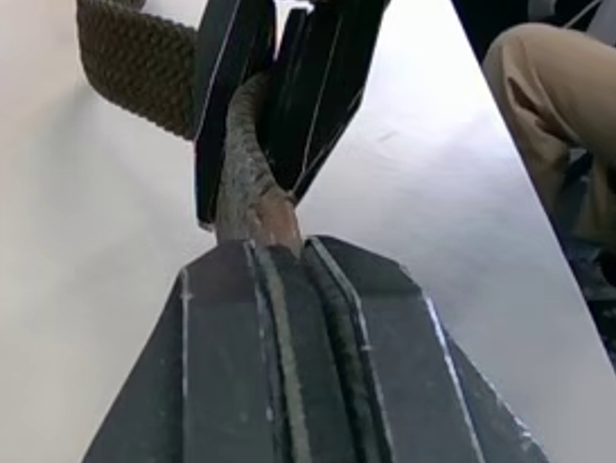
* **depth excess of the spot at pixel (x=5, y=202) over the spot at pixel (x=364, y=396):** 18.9 cm.
* **the spot at pixel (x=459, y=394) camera distance:** 6.7 cm.
* **est. distance the spot at pixel (x=66, y=213) to the spot at pixel (x=364, y=396):** 20.7 cm.
* **camera depth of the spot at pixel (x=39, y=427):** 19.6 cm.
* **depth reading for the spot at pixel (x=28, y=93):** 30.3 cm.
* **the spot at pixel (x=66, y=213) camera distance:** 25.7 cm.
* **measured depth of the spot at pixel (x=206, y=93):** 20.0 cm.
* **Distance (the spot at pixel (x=459, y=394), the spot at pixel (x=39, y=427)):** 15.2 cm.
